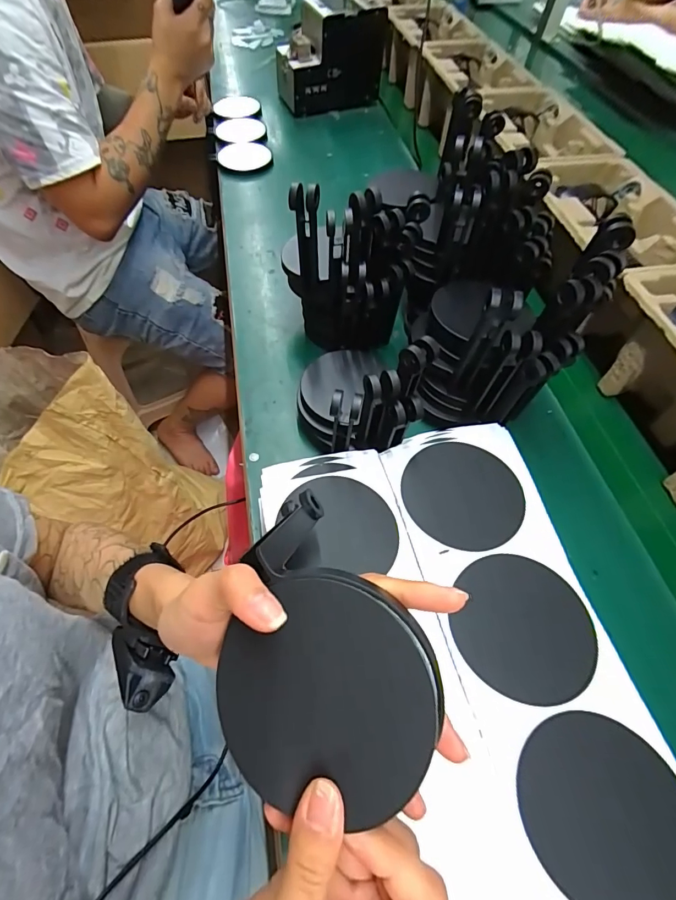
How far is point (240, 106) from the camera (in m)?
0.86
